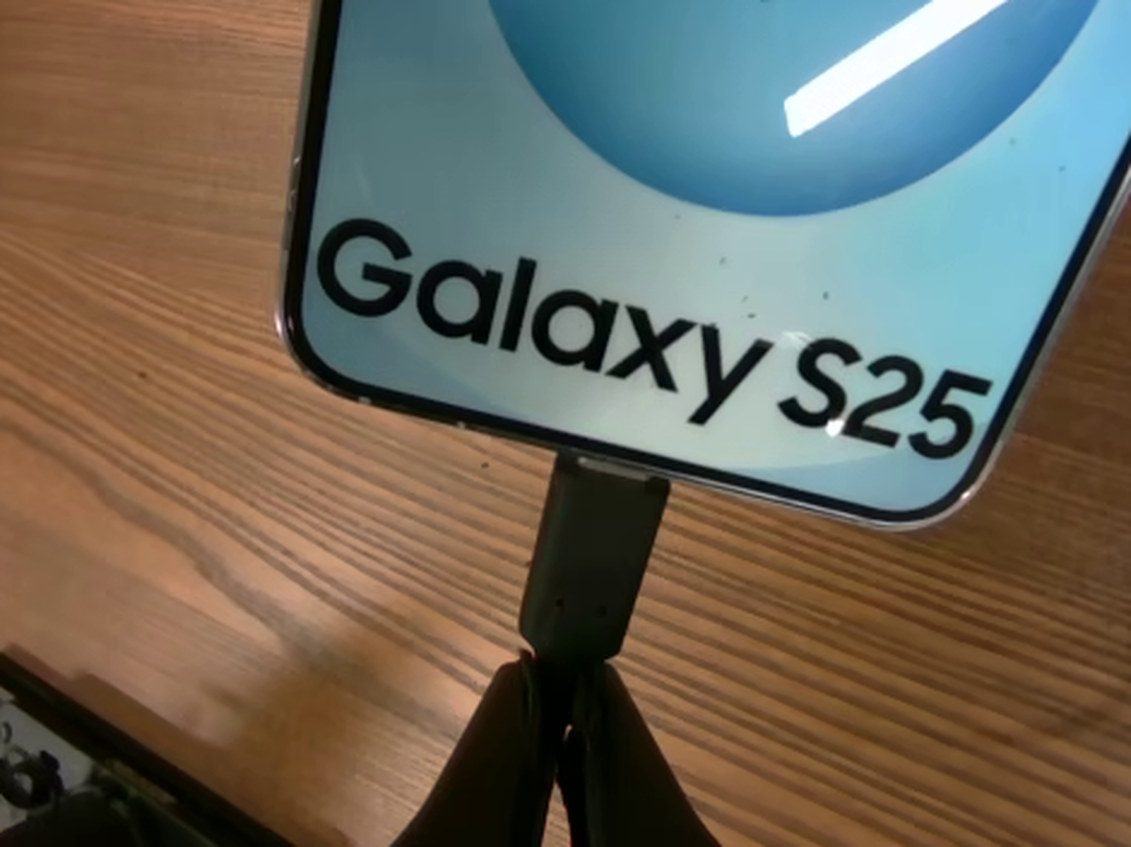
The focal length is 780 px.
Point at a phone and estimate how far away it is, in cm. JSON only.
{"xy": [703, 212], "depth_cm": 6.8}
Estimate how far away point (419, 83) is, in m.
0.064
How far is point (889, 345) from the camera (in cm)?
7.1
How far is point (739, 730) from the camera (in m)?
0.277
